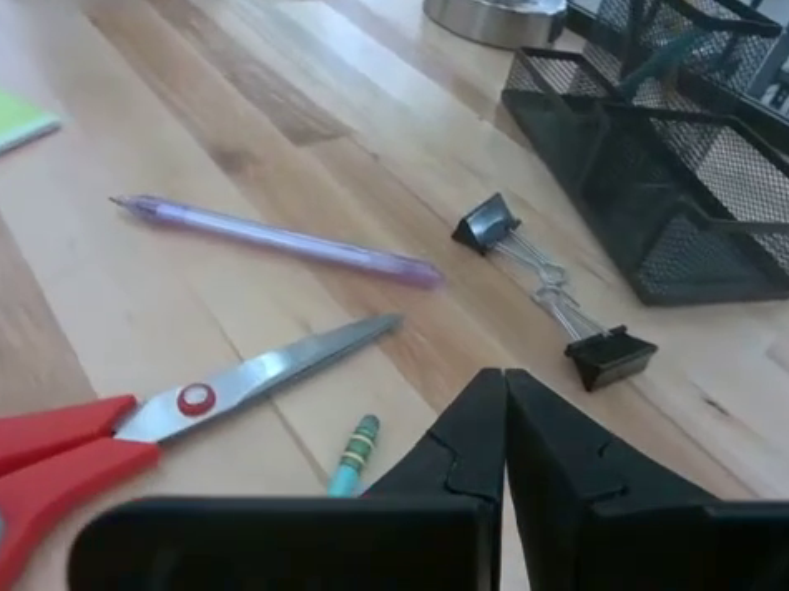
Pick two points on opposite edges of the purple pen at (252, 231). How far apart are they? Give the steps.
Real size ≈ 14.4 cm
Opposite edges: (112, 197), (441, 278)
Size in the image = √((441 − 112)² + (278 − 197)²) = 339 px
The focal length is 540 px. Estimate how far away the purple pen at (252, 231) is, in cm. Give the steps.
Depth = focal length × real size / size in the image = 540 × 14.4 / 339 = 22.9 cm
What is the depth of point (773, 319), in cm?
28.0
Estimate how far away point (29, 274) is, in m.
0.194
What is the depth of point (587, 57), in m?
0.368
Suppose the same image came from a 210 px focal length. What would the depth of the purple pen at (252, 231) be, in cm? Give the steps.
Depth = focal length × real size / size in the image = 210 × 14.4 / 339 = 8.9 cm
